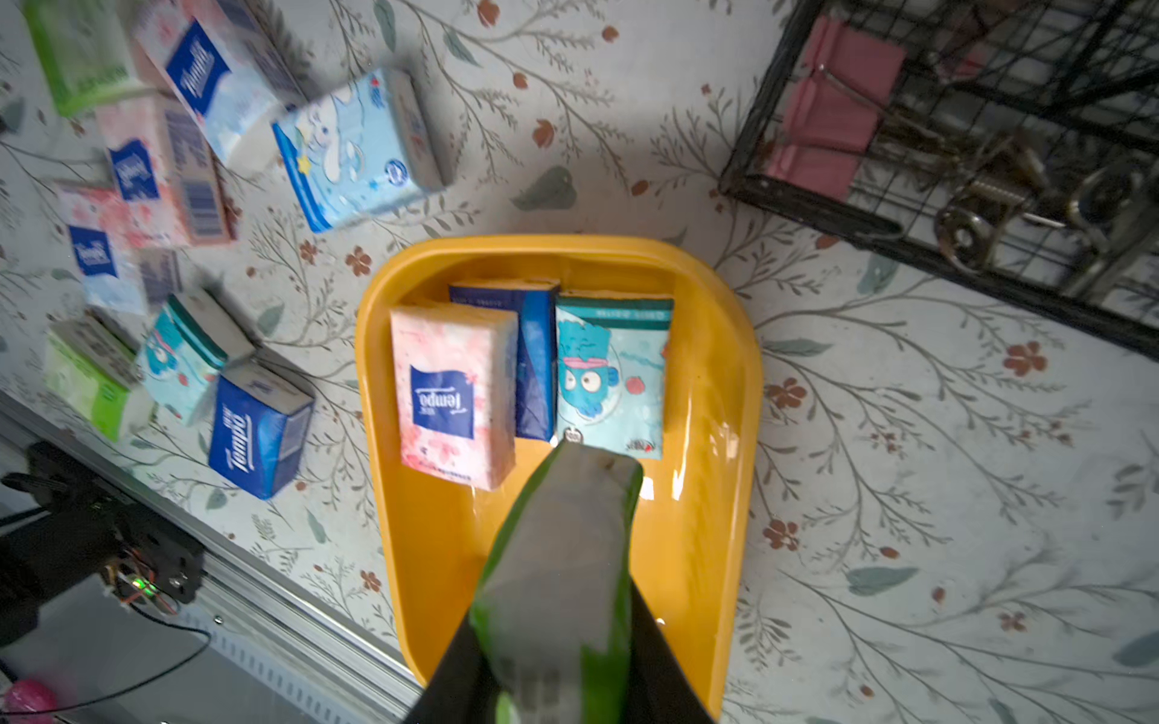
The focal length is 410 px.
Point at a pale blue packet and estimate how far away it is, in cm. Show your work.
Pixel: (609, 330)
Endpoints: (559, 370), (664, 378)
Apparent span = sqrt((664 - 559)^2 + (378 - 370)^2) = 105 px
True span: about 4.9 cm
Depth = focal length * true span / apparent span = 410 * 4.9 / 105 = 19.1 cm
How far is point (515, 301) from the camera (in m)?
0.19
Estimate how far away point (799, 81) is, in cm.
14.3
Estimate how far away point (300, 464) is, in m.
0.31
